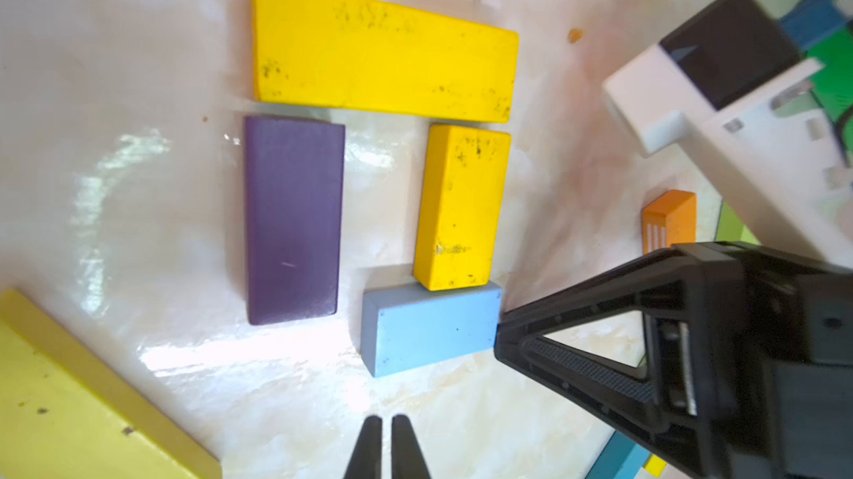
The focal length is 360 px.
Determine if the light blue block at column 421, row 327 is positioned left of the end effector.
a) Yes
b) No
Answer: b) No
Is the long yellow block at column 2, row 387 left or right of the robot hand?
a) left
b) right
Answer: a) left
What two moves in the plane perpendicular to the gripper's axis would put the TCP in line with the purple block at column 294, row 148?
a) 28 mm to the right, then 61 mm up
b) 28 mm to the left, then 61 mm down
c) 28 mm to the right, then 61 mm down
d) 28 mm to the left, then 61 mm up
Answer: d) 28 mm to the left, then 61 mm up
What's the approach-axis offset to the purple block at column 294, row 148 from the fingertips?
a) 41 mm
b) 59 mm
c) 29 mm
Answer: a) 41 mm
